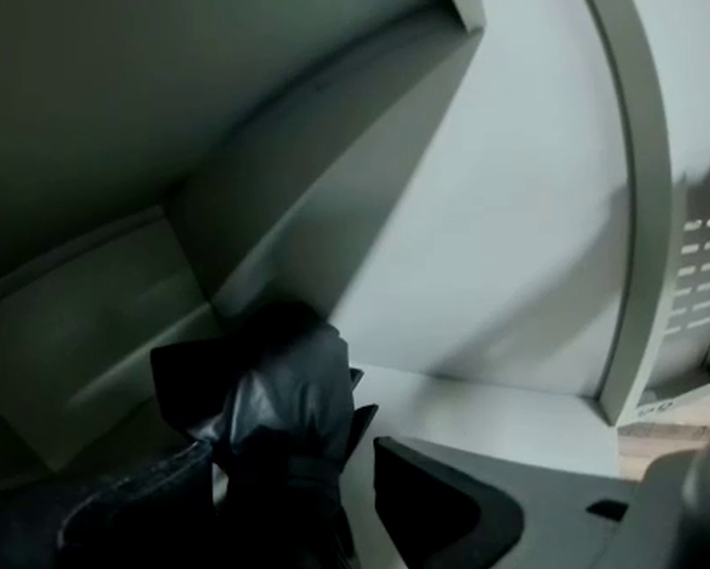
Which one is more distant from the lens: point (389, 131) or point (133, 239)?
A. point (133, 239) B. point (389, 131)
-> A. point (133, 239)
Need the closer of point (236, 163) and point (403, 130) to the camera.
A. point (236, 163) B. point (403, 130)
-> B. point (403, 130)
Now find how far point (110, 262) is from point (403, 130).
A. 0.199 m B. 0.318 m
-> B. 0.318 m
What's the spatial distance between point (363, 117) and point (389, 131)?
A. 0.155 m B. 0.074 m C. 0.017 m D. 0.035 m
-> C. 0.017 m
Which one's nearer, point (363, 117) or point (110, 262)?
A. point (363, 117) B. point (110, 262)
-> A. point (363, 117)
